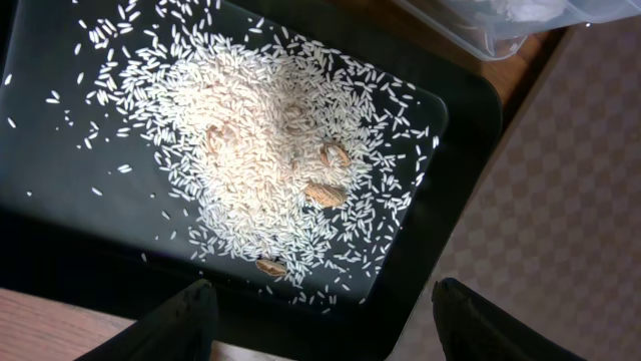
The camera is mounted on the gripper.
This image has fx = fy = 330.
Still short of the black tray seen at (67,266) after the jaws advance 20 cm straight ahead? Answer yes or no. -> No
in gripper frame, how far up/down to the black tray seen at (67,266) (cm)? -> Down by 5.2 cm
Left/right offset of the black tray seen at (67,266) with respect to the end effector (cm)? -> Left by 14.4 cm
